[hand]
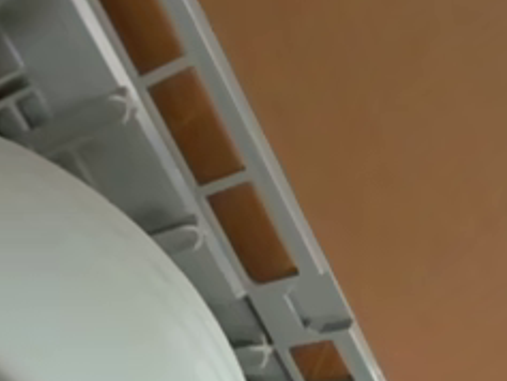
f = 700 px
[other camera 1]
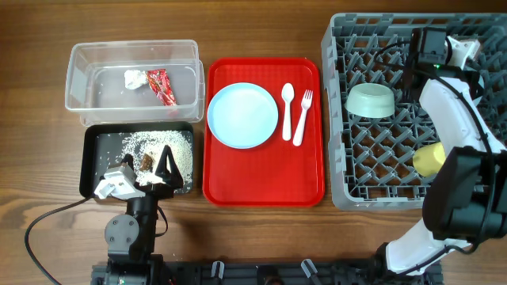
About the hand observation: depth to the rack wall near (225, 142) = 294 mm
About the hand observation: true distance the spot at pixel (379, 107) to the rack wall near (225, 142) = 142 mm
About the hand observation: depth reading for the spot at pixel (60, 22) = 289 mm
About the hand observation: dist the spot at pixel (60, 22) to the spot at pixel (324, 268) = 152 mm
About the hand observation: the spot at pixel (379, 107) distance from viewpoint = 405 mm
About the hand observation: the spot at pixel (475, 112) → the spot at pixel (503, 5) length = 58 mm
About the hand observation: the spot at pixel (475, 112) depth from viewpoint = 386 mm
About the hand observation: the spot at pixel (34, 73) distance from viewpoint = 302 mm
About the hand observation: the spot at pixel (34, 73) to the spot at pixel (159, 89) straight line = 56 mm
